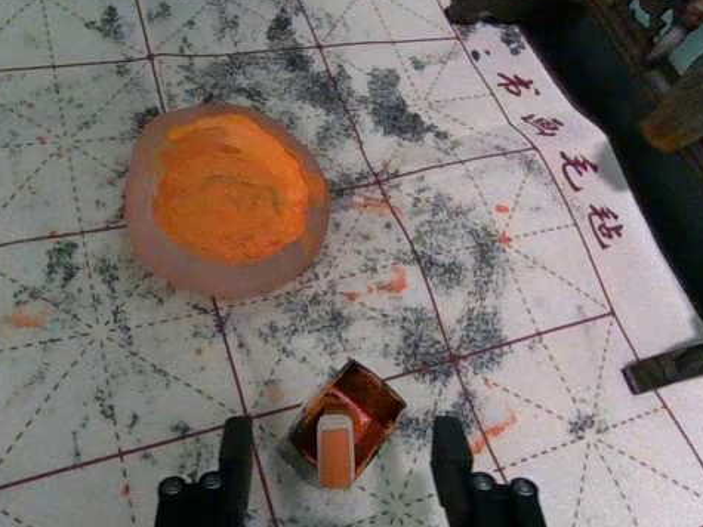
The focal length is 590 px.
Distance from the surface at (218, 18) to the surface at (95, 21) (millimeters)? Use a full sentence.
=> A string stretched from the surface at (95, 21) to the surface at (218, 18) would measure 68 millimeters.
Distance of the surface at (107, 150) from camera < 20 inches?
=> yes
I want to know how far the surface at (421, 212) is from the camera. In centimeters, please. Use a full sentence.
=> From where the picture was taken, the surface at (421, 212) is about 30.0 centimeters away.
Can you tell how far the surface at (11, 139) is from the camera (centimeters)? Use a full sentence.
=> The camera is separated from the surface at (11, 139) by 26.1 centimeters.
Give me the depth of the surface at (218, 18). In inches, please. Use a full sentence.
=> From the lens, the surface at (218, 18) is about 13.1 inches away.
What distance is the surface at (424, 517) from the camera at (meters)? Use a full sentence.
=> The distance from the camera to the surface at (424, 517) is 0.237 meters.
